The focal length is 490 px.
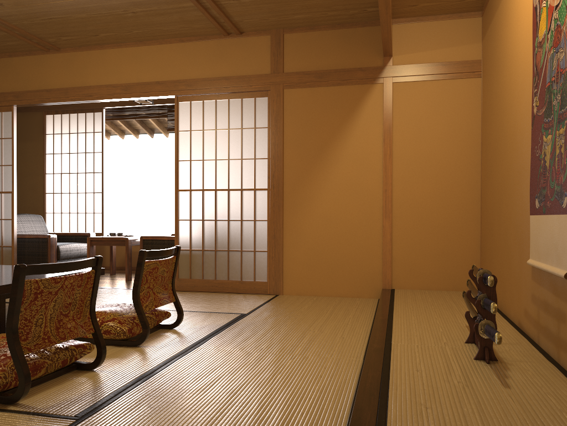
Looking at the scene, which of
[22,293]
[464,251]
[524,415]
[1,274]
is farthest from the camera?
[464,251]

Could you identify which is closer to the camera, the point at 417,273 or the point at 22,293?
the point at 22,293

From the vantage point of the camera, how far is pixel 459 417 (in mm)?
1561

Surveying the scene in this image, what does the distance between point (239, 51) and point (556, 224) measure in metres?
3.46

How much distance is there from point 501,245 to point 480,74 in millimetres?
1672

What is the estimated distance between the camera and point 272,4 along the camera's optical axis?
409 centimetres

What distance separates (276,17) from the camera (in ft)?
14.3

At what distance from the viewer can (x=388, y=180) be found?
4.40 metres

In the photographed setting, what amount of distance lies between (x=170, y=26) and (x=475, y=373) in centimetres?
397

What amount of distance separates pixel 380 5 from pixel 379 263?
84.7 inches

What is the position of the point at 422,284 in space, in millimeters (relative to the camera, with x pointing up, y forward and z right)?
(-548, 4346, 1233)

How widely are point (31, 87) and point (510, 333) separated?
5.12 metres

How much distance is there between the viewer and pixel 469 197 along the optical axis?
425 centimetres

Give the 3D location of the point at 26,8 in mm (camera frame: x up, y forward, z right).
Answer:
(1820, 4178, -2189)

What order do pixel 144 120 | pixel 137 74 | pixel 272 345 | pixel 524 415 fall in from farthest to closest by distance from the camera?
pixel 144 120 → pixel 137 74 → pixel 272 345 → pixel 524 415

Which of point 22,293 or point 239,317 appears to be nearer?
point 22,293

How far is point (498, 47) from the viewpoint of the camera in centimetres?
351

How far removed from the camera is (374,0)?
157 inches

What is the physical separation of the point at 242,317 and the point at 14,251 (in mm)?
3180

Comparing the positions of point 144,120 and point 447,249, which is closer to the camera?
point 447,249

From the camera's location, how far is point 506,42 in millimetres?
3239

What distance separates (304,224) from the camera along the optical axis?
15.0ft

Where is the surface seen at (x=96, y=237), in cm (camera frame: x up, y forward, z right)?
(-17, 571, -218)
